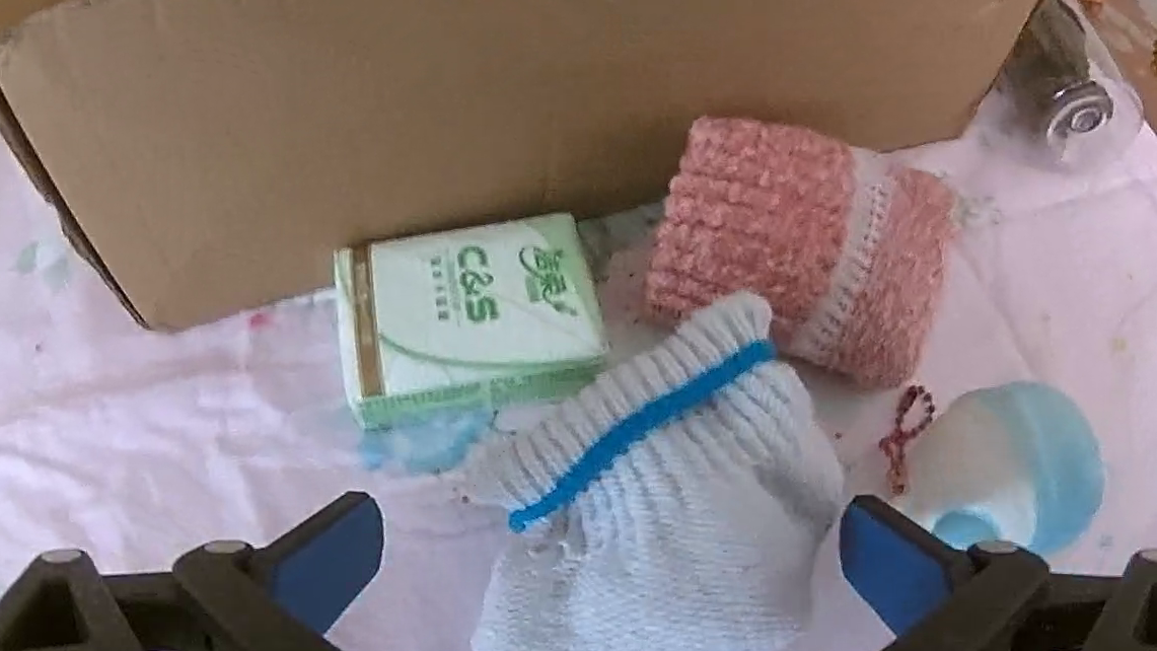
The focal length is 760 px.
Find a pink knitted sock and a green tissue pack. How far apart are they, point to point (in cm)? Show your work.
Pink knitted sock: pixel (787, 215), depth ~ 18.4 cm
Green tissue pack: pixel (478, 315), depth ~ 17.8 cm
Gap across the image ~ 7.9 cm
Depth gap = 18.4 - 17.8 = 0.6 cm
Straight-line distance = sqrt(gap across the image**2 + depth gap**2) = sqrt(7.9**2 + 0.6**2) = 7.9 cm
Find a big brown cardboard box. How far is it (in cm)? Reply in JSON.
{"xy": [421, 69], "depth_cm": 14.8}
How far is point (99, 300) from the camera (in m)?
0.191
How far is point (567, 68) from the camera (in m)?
0.163
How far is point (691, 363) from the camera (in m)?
0.148
